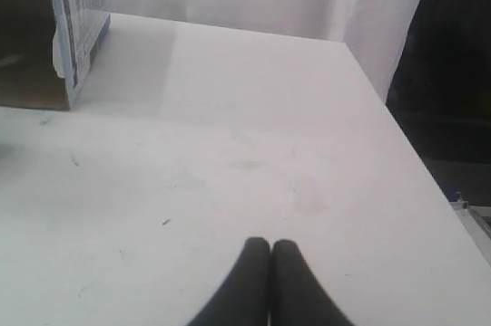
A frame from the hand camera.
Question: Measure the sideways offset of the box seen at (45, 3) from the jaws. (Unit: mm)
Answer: 185 to the left

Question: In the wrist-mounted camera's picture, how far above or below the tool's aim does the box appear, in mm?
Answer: 58 up

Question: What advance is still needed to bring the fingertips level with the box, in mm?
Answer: 301

